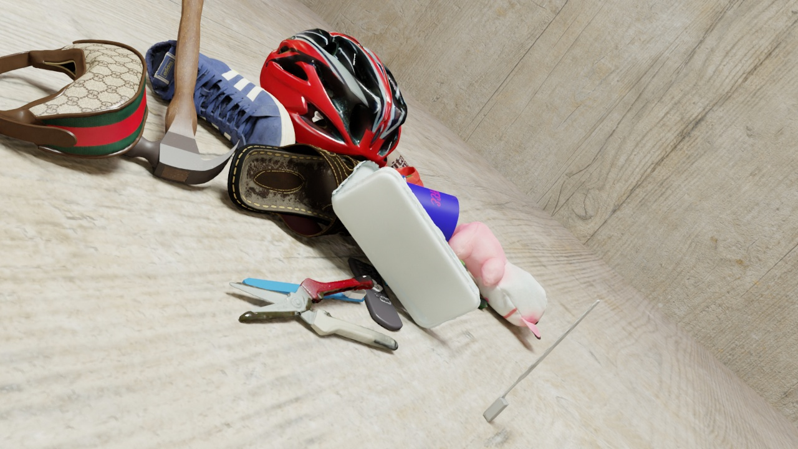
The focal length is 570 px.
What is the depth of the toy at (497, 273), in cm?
94.1
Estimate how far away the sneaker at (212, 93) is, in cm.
75.8
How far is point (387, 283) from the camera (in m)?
0.762
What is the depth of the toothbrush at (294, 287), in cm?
59.1
